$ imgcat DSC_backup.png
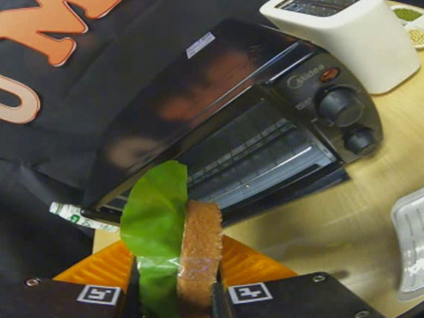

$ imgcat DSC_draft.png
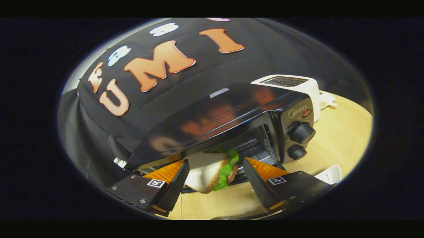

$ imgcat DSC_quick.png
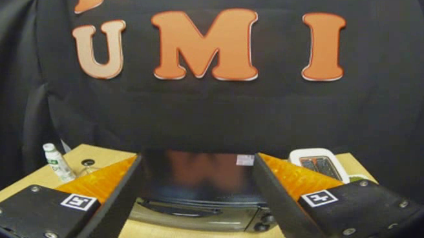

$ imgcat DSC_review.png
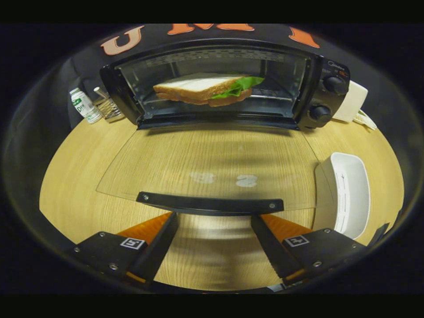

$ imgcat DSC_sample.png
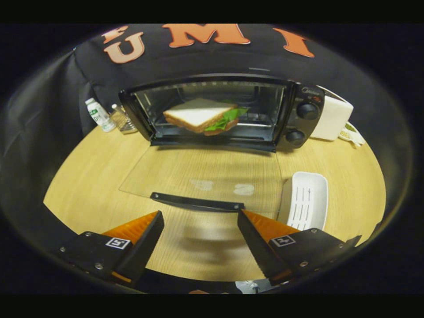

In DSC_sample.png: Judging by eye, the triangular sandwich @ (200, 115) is 25.3 centimeters from the camera.
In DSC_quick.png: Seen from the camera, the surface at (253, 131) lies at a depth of 82.1 centimeters.
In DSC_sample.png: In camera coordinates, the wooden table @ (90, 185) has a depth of 28.5 centimeters.
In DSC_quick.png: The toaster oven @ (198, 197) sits 39.9 centimeters from the camera.
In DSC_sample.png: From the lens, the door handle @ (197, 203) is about 20.5 centimeters away.
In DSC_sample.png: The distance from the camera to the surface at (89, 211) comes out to 23.2 centimeters.
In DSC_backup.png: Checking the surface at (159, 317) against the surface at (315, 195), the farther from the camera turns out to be the surface at (315, 195).
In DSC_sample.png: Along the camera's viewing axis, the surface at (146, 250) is 7.9 centimeters out.
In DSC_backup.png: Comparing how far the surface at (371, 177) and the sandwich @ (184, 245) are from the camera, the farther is the surface at (371, 177).
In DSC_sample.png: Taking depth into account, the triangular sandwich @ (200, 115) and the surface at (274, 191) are 19.8 centimeters apart.
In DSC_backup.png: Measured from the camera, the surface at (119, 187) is 23.5 centimeters away.
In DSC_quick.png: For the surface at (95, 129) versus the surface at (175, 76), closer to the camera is the surface at (175, 76).
